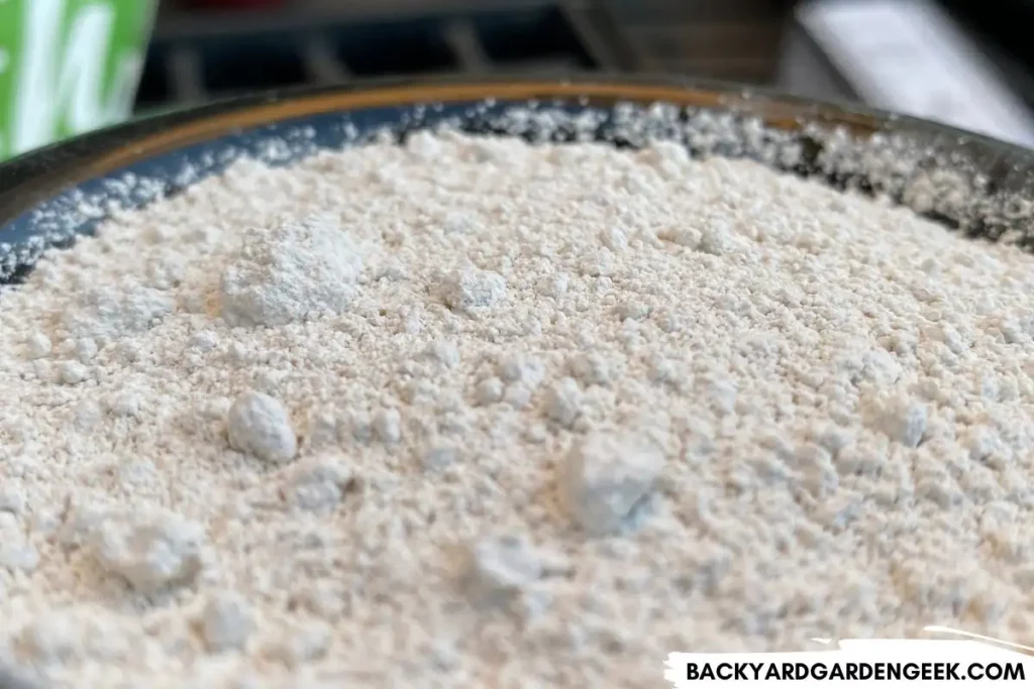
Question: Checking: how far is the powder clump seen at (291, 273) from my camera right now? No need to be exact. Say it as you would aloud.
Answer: Sixteen centimetres

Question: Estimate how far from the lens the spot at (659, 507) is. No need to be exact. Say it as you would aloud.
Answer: Fourteen centimetres

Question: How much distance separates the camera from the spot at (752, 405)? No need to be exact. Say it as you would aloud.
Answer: Fifteen centimetres

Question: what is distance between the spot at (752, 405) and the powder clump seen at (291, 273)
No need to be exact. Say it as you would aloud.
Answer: Five centimetres

